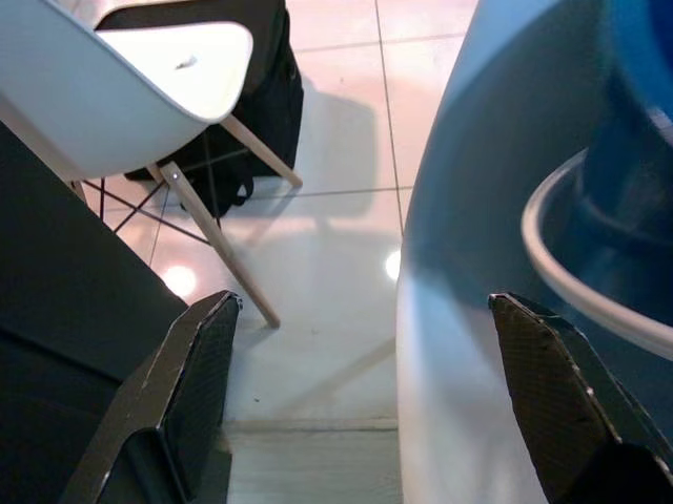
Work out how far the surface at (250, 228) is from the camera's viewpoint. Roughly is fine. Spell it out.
One hundred four centimetres

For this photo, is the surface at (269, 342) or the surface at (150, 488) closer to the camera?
The surface at (150, 488)

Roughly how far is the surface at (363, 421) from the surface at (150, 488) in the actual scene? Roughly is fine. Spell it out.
Eighty-one centimetres

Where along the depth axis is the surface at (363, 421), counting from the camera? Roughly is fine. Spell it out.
Eighty-two centimetres

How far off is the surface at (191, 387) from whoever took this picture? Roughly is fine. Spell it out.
Eight centimetres

